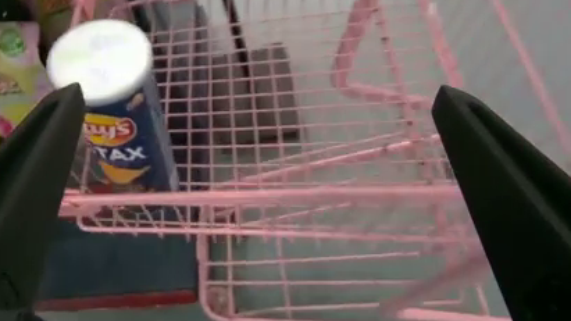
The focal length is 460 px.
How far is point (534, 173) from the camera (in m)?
0.094
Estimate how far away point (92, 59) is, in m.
0.307
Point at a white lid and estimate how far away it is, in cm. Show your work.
Position in the image: (102, 53)
Opposite edges: (50, 79), (150, 45)
Apparent size = √((150 − 50)² + (79 − 45)²) = 106 px
Actual size ≈ 6.9 cm
Depth = focal length × actual size / apparent size = 460 × 6.9 / 106 = 29.9 cm
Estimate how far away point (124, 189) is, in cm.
41.6
